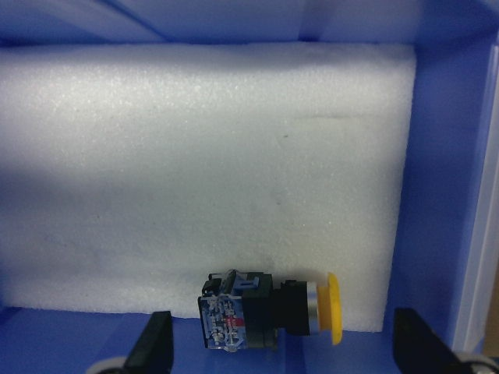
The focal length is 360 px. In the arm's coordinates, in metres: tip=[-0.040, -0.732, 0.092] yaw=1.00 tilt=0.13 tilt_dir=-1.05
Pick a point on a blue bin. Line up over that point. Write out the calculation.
Blue bin: at (446, 255)
Where the gripper would land: (278, 259)
Gap right in the image ≈ 0.083 m
Gap up in the image ≈ 0.019 m
Image right, in the arm's axes = (cos(yaw), sin(yaw)) = (cos(1.00), sin(1.00)) = (0.540, 0.841)
Image up, in the arm's axes = (-sin(yaw), cos(yaw)) = (-0.841, 0.540)
Move = gap right * image right + gap up * image up = 0.083 * (0.540, 0.841) + 0.019 * (-0.841, 0.540) = (0.029, 0.080) m
Goal = tip + move = (-0.040, -0.732) + (0.029, 0.080) = (-0.011, -0.652) m
Length of the move = sqrt(0.029^2 + 0.080^2) = 0.085 m
Lined up to begin with (within 0.02 m)? 0.085 >= 0.02, so no
